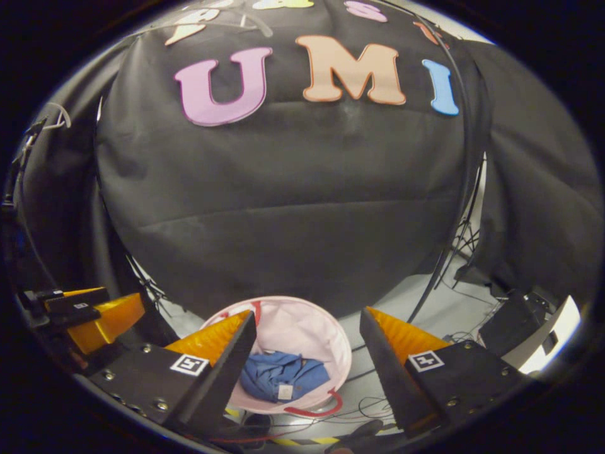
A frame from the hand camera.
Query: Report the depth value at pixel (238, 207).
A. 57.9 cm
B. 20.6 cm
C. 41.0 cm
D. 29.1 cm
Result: A.
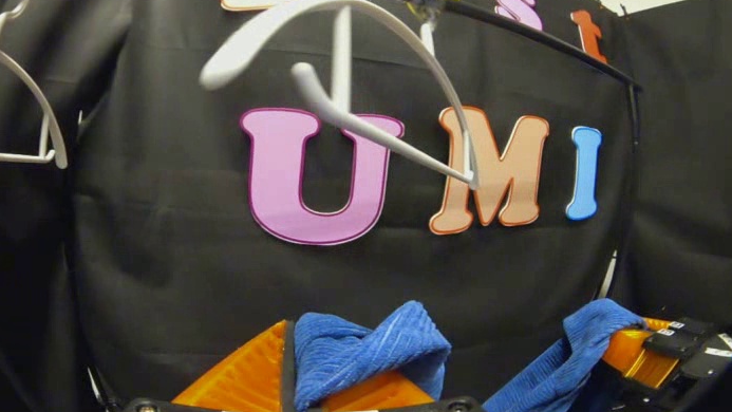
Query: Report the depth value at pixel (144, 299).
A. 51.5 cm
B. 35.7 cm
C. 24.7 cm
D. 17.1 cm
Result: A.
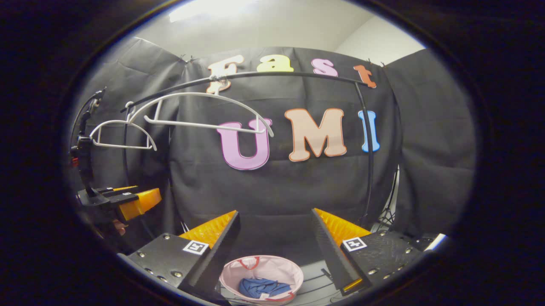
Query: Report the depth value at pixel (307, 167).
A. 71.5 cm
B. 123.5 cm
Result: A.
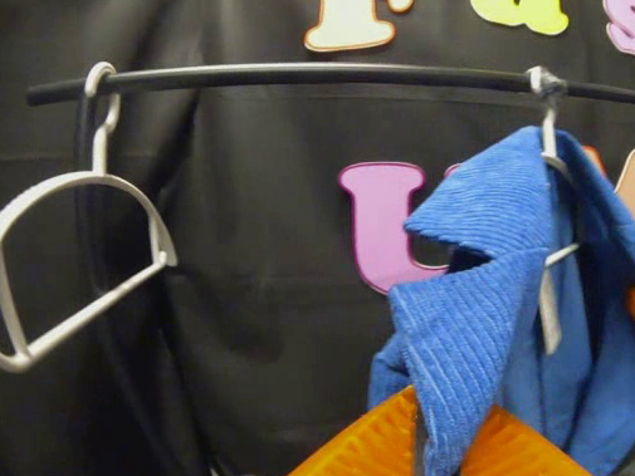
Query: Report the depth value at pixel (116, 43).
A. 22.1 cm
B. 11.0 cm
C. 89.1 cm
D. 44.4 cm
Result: D.
